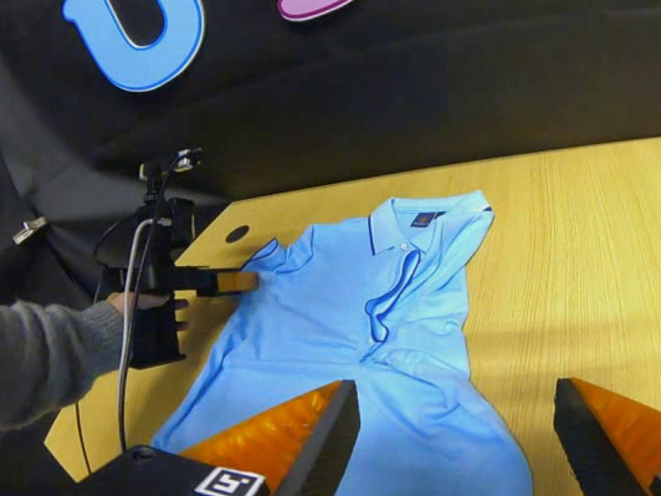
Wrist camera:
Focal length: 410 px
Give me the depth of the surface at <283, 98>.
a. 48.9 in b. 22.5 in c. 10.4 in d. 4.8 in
b.
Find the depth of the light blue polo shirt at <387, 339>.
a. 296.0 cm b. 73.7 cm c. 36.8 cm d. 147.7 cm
c.
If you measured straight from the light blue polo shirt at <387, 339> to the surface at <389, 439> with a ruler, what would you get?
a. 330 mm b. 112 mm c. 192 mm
b.
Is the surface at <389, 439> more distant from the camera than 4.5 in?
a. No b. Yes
b.
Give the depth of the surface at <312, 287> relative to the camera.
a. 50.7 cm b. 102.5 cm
a.
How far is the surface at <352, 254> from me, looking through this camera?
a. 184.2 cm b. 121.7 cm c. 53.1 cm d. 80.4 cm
c.
